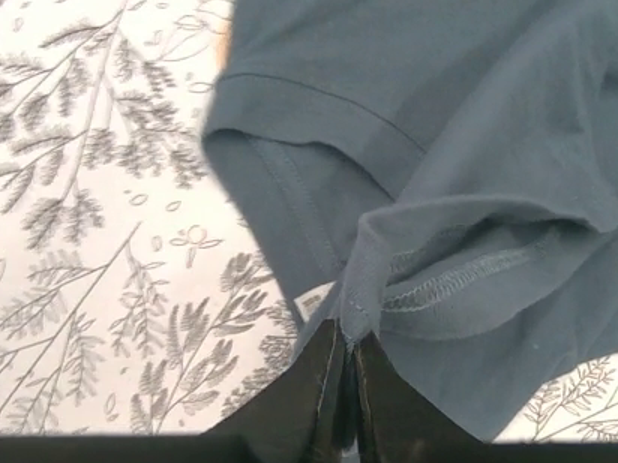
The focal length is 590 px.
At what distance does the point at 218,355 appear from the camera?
266 millimetres

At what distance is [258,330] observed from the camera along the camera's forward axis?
10.47 inches

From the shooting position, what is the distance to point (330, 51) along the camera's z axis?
0.266 m

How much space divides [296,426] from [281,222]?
18.8 cm

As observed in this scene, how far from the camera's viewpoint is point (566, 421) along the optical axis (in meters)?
0.265

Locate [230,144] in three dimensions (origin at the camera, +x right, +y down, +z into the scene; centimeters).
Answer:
(-3.4, -3.8, 26.6)

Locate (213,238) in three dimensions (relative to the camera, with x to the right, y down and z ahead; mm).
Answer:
(-42, 4, 267)

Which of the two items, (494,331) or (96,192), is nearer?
(494,331)

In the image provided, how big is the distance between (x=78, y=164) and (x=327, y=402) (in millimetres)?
210

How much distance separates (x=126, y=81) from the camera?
26.7 cm

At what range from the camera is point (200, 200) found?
10.50 inches

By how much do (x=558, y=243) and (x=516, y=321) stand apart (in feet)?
0.124

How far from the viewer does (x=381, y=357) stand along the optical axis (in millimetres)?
114

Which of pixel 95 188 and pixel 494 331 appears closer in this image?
pixel 494 331

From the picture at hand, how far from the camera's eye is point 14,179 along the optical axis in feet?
0.876

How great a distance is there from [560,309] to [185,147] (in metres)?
0.180

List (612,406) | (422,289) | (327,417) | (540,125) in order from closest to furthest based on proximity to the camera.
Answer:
(327,417) < (422,289) < (540,125) < (612,406)

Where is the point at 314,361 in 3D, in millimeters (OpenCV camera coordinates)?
(1, 25, 112)

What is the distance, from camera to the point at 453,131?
23.1 cm

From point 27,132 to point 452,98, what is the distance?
188 millimetres

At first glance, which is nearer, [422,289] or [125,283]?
[422,289]

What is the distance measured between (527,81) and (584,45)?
0.107ft

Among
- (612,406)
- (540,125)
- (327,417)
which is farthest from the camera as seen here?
(612,406)
